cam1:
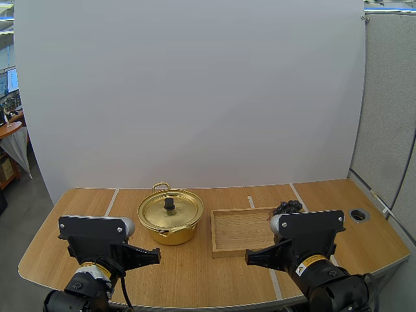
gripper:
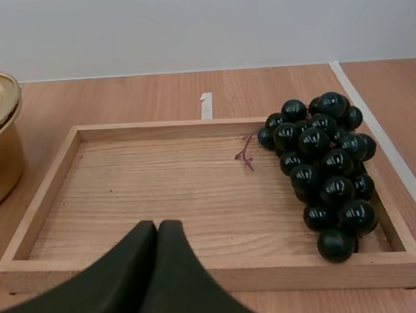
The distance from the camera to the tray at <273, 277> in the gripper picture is 228 mm.
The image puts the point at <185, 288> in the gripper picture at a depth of 73 mm.
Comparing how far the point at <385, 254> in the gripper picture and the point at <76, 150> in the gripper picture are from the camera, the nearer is the point at <385, 254> in the gripper picture.
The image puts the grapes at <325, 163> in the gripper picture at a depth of 246 mm.
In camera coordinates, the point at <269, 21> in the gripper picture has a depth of 437 mm.
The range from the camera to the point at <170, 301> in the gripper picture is 66 mm.
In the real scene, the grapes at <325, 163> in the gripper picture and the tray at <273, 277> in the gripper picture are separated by 81 mm, point to point.
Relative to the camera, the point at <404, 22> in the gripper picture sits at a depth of 438 mm.
